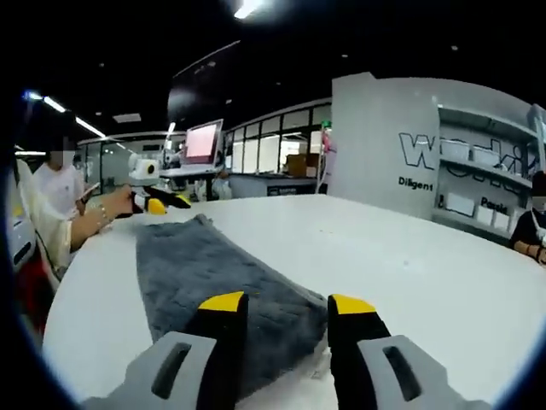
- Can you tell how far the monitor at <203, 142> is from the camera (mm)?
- About 807 millimetres from the camera.
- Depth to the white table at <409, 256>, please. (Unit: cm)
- Approximately 32.5 centimetres.
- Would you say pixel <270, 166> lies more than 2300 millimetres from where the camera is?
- Yes
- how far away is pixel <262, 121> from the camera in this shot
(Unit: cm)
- I'd estimate 473.9 centimetres.
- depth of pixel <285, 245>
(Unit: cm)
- It's about 36.9 centimetres away.
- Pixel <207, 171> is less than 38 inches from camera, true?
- Yes
